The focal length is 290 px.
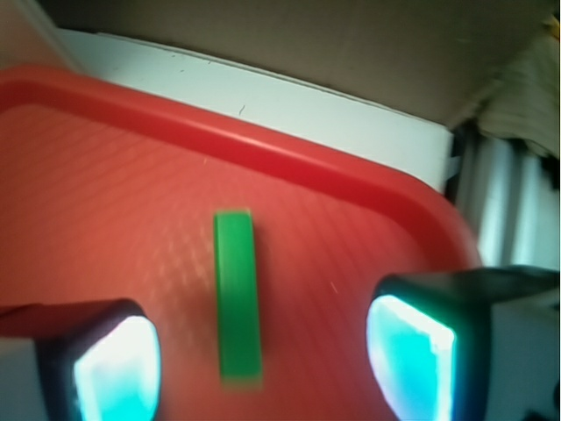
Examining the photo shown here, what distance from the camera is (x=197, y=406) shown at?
0.120 meters

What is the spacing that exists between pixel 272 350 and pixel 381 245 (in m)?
0.070

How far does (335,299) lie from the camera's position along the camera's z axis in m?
0.131

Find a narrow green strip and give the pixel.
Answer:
(238, 295)

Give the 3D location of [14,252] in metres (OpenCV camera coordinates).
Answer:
(-0.123, 0.018, 0.131)

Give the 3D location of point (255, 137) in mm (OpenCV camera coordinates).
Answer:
(-5, -35, 130)

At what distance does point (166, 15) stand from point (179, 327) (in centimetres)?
15.6

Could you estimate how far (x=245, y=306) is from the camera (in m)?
0.102

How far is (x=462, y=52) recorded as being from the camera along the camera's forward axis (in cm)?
11.6

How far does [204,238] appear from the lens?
135 millimetres

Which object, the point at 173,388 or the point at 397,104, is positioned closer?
the point at 173,388

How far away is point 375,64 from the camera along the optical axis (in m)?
0.137

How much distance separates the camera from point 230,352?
9.9 cm

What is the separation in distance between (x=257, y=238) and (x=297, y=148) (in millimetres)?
45

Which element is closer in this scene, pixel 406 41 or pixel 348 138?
pixel 406 41

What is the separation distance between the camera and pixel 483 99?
135 millimetres

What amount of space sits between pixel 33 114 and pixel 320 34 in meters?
0.155
